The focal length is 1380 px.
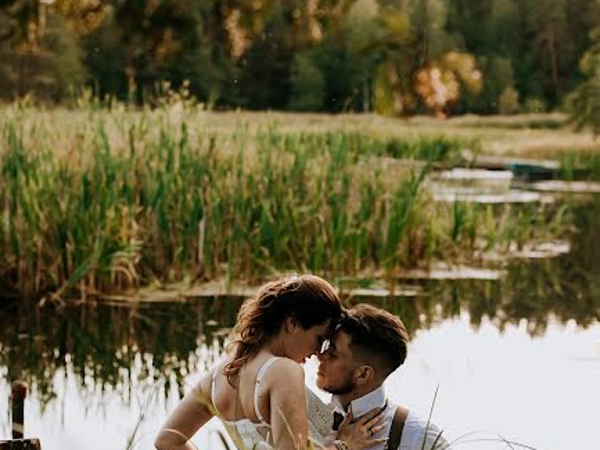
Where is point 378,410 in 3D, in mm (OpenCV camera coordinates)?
(199, 470, 3492)

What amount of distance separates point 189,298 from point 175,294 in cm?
11

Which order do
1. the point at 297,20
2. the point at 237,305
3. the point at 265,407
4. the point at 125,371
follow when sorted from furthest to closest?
the point at 237,305 > the point at 125,371 > the point at 265,407 > the point at 297,20

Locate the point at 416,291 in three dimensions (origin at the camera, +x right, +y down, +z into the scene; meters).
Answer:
(0.87, 0.50, 10.34)

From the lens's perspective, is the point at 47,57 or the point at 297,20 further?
the point at 47,57

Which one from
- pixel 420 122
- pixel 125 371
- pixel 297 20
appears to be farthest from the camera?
pixel 420 122

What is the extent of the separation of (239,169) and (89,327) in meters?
2.26

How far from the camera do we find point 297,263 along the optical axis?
1067 centimetres

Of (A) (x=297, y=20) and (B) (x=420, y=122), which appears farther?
(B) (x=420, y=122)

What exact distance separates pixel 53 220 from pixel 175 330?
4.13 feet

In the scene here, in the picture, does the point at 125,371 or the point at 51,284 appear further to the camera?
the point at 51,284

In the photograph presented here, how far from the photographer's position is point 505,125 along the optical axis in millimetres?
58371

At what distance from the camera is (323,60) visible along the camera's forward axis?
7210 cm

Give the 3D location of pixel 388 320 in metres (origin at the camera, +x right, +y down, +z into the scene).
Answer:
(0.22, 0.24, 3.46)

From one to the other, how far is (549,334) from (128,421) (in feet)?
12.3

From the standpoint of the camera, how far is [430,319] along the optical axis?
9.32 m

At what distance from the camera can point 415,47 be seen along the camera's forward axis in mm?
1864

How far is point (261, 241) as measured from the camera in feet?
34.2

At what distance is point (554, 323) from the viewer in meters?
9.64

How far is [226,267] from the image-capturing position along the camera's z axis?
1004 cm

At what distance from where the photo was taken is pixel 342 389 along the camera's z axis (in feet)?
11.6

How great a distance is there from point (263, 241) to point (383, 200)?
1.34 meters

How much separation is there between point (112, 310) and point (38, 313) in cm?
52
